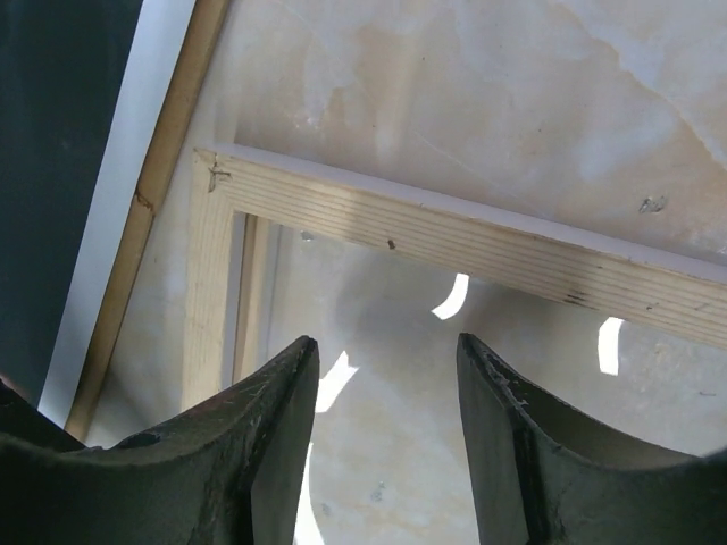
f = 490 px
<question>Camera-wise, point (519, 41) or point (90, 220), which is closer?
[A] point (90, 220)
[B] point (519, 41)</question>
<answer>[B]</answer>
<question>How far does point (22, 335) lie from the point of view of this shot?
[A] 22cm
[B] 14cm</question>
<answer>[A]</answer>
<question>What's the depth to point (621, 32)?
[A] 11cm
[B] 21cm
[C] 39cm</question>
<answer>[A]</answer>
